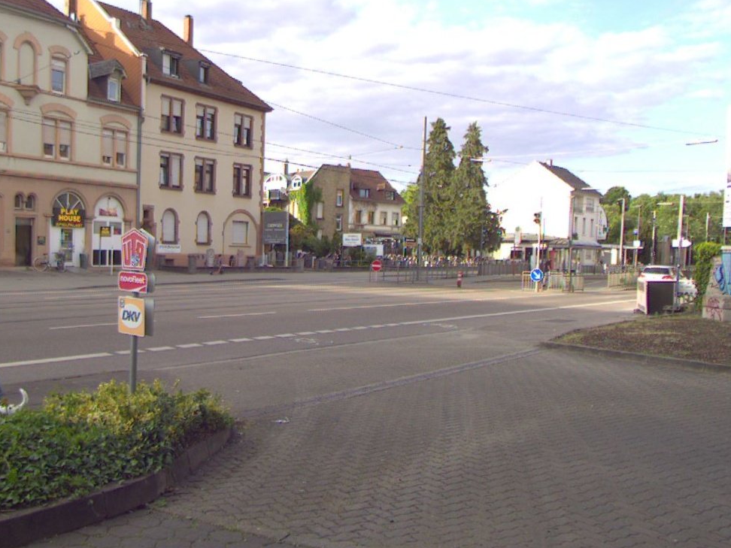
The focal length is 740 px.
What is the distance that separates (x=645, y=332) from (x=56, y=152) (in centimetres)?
3273

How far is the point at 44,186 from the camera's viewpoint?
37357mm

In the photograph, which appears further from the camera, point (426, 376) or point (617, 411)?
point (426, 376)

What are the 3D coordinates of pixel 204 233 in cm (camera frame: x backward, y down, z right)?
(-4863, -265, -1076)

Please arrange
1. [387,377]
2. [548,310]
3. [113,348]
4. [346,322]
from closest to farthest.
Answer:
[387,377], [113,348], [346,322], [548,310]

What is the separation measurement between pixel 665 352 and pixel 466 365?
9.86 feet

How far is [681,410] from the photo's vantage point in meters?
8.32

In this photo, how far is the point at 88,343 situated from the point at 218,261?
3343 centimetres

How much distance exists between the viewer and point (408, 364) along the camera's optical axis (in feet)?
38.4

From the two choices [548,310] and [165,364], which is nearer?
[165,364]

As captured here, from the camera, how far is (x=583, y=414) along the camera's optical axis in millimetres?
8170

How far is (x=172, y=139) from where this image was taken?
45.5m

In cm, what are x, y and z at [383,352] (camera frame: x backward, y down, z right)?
(-1287, 130, 25)

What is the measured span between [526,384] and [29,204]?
33.6 m

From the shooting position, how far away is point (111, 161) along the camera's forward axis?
1622 inches

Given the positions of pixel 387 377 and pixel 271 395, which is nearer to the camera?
pixel 271 395

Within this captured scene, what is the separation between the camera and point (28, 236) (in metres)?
36.8

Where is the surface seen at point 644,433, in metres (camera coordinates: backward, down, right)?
(-7.29, 1.40, 2.48)

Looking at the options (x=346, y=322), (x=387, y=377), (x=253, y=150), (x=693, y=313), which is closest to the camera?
(x=387, y=377)

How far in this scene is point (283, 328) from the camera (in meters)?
16.0

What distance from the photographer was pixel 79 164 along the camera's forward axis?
39.2 metres

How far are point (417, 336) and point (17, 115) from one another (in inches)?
1134

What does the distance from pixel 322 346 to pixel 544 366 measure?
12.9ft
